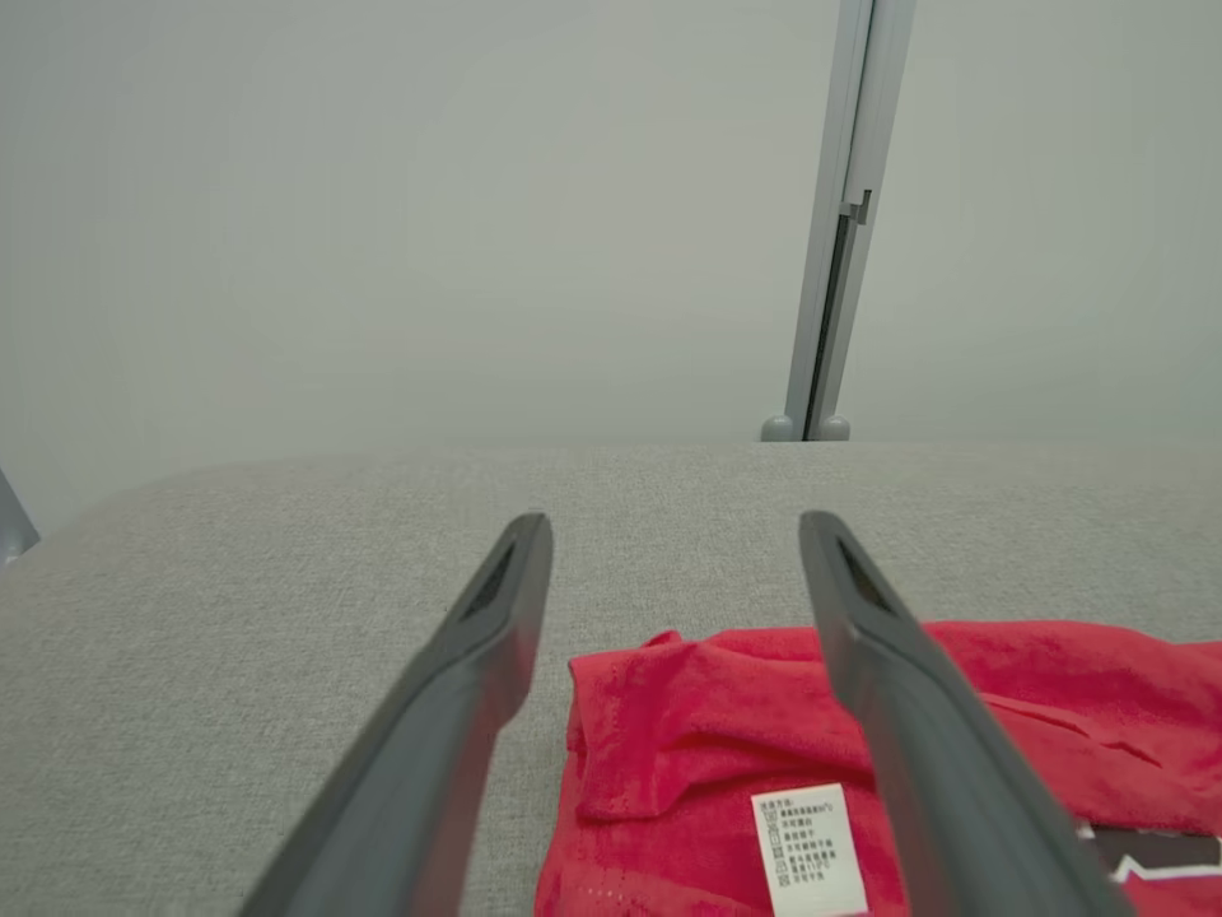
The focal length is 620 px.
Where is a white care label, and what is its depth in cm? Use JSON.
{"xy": [801, 817], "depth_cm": 17.2}
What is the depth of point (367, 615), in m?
0.272
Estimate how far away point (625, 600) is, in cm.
28.6
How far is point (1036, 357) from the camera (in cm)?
78.3
